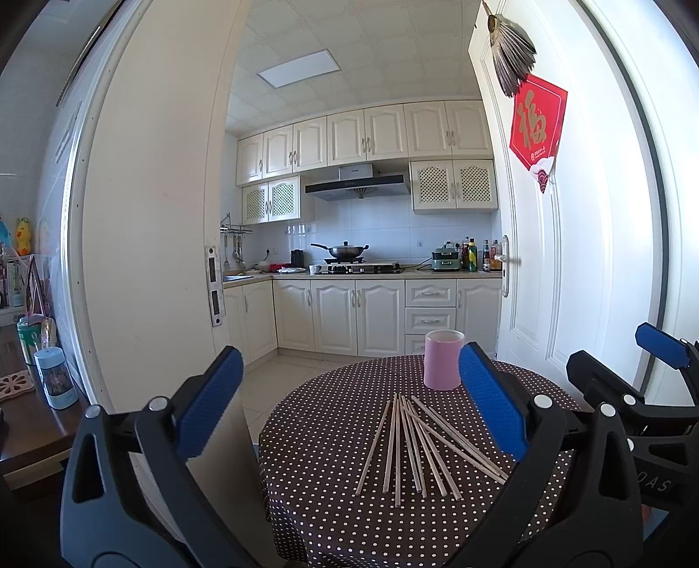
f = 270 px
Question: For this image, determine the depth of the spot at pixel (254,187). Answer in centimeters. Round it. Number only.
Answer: 269

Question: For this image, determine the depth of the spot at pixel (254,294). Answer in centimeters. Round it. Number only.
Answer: 216

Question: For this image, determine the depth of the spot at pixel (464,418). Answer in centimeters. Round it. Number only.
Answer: 37

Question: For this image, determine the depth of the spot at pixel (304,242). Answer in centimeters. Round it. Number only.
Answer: 278

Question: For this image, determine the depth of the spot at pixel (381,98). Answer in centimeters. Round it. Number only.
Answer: 201

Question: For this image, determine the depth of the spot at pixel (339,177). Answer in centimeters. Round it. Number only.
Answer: 235

